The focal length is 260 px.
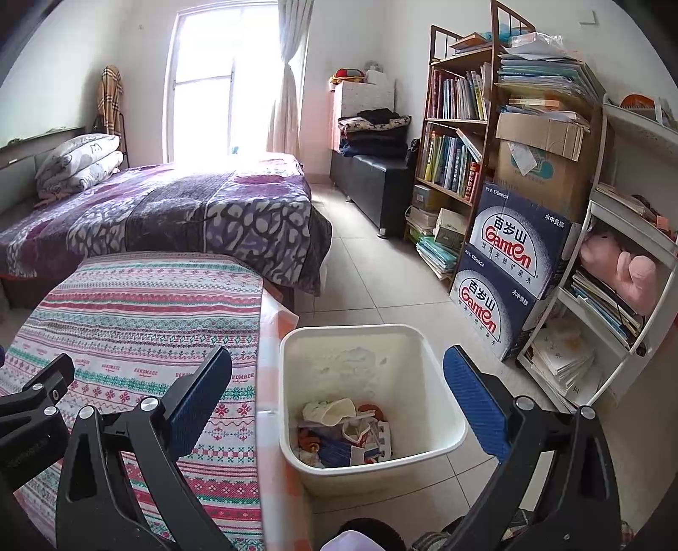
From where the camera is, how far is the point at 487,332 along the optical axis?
0.753m

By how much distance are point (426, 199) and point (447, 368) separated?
1.183 m

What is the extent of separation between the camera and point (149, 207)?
59.5cm

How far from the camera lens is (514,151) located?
23.22 inches

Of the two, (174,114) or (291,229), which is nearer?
(291,229)

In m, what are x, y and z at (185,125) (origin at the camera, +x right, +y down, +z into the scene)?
(-1.608, -1.586, 2.046)

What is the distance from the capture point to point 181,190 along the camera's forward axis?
0.715 m

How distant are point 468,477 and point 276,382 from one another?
0.479 metres

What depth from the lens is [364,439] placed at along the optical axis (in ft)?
1.433

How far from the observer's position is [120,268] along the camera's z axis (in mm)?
461

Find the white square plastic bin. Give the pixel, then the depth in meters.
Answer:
(441, 399), 0.319 meters

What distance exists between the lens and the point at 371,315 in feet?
2.808

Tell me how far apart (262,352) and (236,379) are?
0.058 metres

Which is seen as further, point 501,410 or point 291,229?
point 291,229

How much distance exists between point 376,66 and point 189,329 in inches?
109.22

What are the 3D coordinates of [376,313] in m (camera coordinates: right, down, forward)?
(0.123, 0.122, 0.862)

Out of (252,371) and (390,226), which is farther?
(390,226)

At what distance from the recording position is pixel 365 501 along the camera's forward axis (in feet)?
1.178
